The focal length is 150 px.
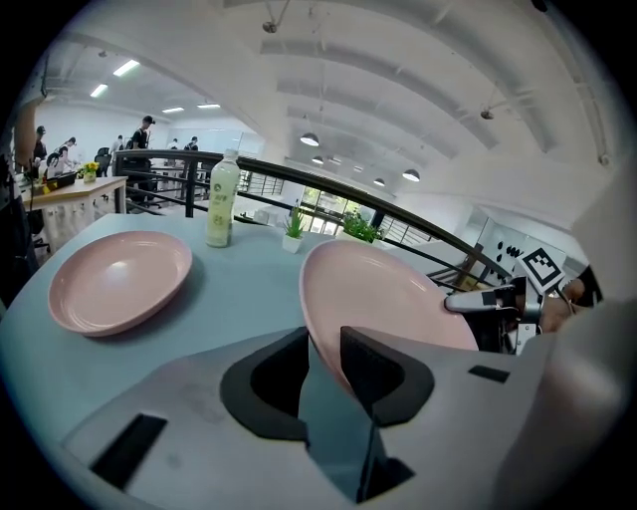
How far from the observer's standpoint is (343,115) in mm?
3159

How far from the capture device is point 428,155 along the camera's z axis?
3314 mm

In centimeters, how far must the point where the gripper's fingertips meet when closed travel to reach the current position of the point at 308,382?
8.8

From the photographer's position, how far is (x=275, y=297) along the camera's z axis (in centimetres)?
24.2

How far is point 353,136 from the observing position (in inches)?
152.35

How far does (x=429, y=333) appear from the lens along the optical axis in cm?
15.2

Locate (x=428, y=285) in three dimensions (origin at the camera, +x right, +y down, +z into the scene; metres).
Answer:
(0.160, 0.047, 0.196)

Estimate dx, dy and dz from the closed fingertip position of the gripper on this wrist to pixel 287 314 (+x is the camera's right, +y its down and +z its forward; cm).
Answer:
(-6.1, 3.9, 10.9)

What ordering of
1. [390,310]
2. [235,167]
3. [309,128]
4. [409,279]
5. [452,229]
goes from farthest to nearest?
[309,128] > [452,229] > [235,167] > [409,279] > [390,310]

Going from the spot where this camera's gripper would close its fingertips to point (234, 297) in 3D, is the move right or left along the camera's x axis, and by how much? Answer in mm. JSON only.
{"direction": "left", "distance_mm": 143}

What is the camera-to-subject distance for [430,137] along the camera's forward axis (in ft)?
8.858

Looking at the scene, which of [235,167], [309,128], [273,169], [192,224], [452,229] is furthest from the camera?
[309,128]

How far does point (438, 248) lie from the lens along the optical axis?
2.388m

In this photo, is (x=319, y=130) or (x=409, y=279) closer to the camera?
(x=409, y=279)

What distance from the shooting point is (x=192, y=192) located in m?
0.876

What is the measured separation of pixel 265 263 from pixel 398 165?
5682mm

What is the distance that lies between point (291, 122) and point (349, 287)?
5.608m

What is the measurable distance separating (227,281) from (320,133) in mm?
5504

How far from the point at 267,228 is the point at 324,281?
0.427 m

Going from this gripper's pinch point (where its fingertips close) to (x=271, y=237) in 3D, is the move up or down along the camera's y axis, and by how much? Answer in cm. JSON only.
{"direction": "up", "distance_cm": 10.4}

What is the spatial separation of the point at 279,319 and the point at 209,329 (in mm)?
95

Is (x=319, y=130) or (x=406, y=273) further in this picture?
(x=319, y=130)

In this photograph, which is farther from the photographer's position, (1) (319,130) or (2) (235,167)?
(1) (319,130)

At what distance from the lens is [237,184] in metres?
0.279

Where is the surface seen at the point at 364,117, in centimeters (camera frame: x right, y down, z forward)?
(111.0, -352.3, 299.9)

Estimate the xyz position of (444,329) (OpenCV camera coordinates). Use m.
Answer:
(0.159, 0.098, 0.151)

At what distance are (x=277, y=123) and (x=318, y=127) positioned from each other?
1.245 meters
